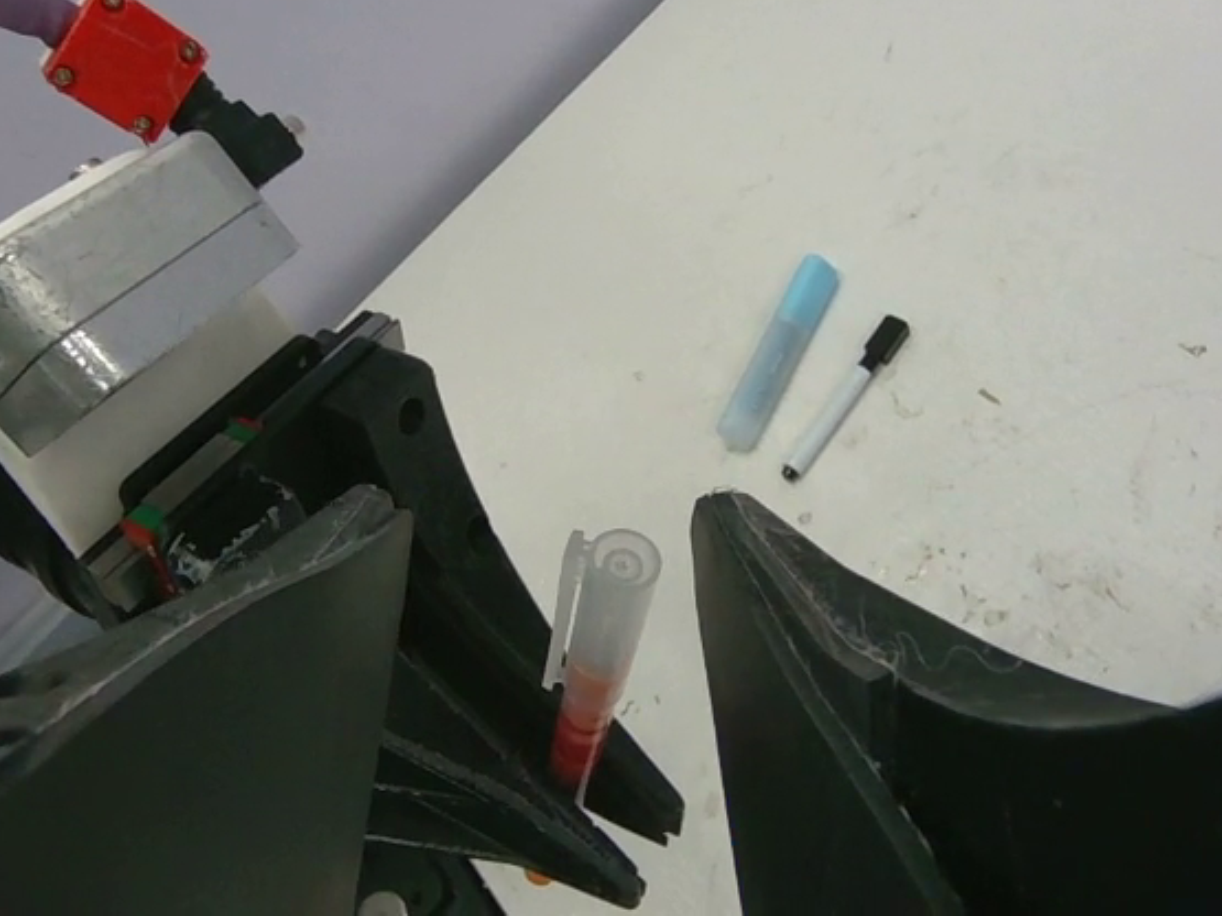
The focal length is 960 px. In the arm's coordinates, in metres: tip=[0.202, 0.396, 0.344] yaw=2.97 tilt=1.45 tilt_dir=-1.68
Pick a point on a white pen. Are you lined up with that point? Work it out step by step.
White pen: at (892, 331)
Spot straight below the gripper: (884, 808)
Gap right in the image: about 0.044 m
Gap up in the image: about 0.231 m
Image right, in the arm's axes = (cos(yaw), sin(yaw)) = (cos(2.97), sin(2.97)) = (-0.985, 0.171)
Image up, in the arm's axes = (-sin(yaw), cos(yaw)) = (-0.171, -0.985)
Move = gap right * image right + gap up * image up = 0.044 * (-0.985, 0.171) + 0.231 * (-0.171, -0.985) = (-0.083, -0.220) m
Target = tip + move = (0.202, 0.396) + (-0.083, -0.220) = (0.119, 0.176) m
Distance to move = sqrt((-0.083)^2 + (-0.220)^2) = 0.235 m
Lined up (within 0.02 m)? 0.235 >= 0.02, so no
